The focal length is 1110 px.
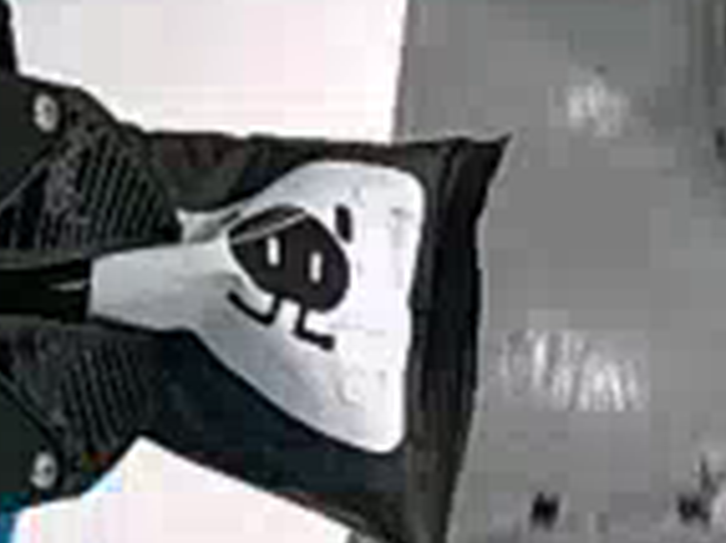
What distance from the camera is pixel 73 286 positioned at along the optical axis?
180mm

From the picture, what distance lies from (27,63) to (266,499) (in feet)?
0.619

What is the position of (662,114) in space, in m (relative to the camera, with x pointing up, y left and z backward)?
(0.397, -0.754, -2.704)

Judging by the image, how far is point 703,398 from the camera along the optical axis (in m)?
2.433

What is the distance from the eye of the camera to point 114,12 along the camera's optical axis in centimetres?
46.5

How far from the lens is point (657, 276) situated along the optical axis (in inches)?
95.70

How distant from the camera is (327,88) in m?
0.548

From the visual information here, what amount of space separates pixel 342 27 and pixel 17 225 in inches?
16.45

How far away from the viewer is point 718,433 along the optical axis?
8.013 ft

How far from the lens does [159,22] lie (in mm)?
481

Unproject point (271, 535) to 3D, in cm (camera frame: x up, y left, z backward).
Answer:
(-10.4, 3.5, -44.4)

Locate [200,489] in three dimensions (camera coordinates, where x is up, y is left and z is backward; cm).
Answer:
(-8.2, 5.9, -42.8)

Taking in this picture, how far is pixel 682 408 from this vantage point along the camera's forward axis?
7.729ft

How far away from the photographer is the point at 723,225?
109.30 inches
